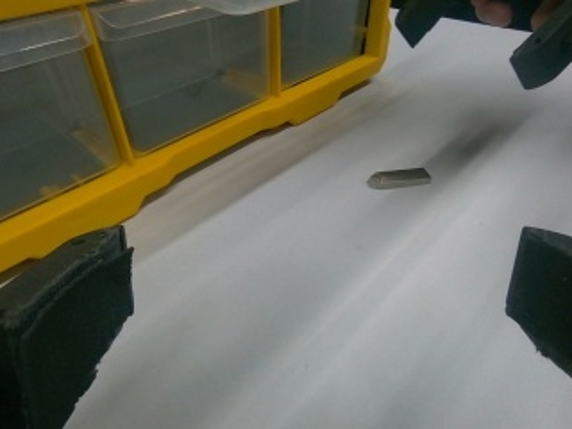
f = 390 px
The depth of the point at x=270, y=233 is 22.0 centimeters.
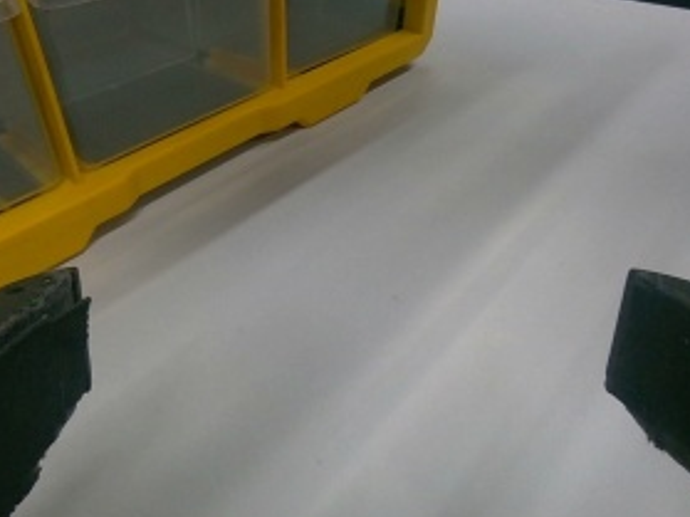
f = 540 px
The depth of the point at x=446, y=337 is 20.0 centimeters.
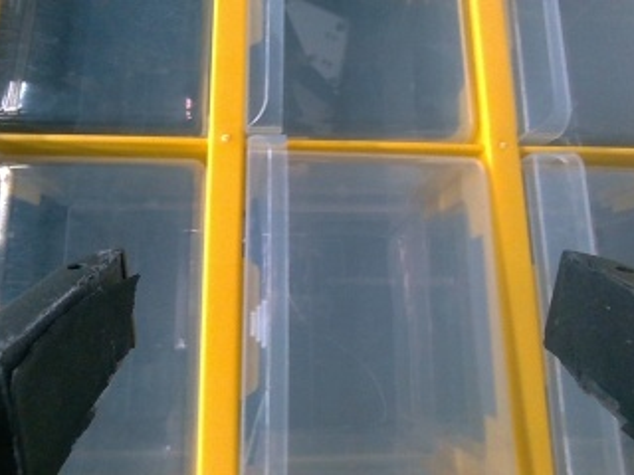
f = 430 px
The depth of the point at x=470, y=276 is 14.6 centimeters.
